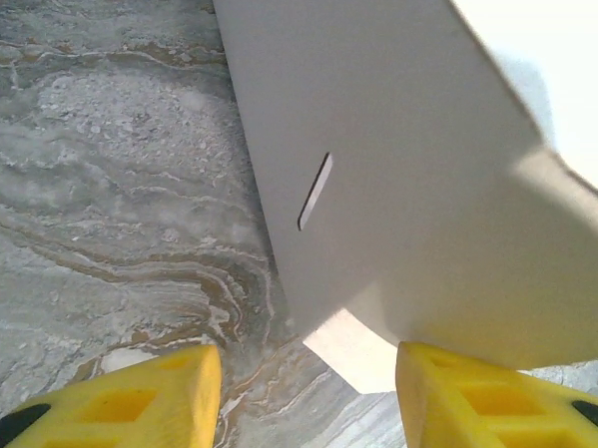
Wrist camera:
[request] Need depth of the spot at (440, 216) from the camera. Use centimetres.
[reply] 7.6 cm
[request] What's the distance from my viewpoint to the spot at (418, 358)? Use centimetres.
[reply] 8.0 cm
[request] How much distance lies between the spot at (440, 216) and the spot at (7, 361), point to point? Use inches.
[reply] 5.4 in
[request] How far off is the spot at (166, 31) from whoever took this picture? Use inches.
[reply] 8.1 in
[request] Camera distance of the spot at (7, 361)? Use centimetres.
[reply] 12.4 cm
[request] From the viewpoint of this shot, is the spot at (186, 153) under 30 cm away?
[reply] yep
